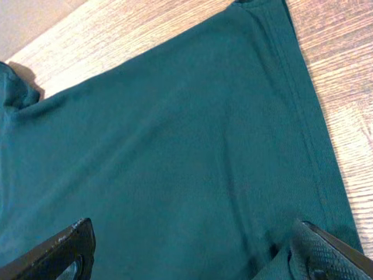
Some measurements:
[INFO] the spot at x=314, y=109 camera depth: 21 cm
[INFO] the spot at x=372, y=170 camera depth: 18 cm
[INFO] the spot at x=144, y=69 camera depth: 30 cm
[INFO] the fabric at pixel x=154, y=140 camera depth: 28 cm
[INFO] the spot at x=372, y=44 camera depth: 19 cm
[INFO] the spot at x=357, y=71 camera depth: 20 cm
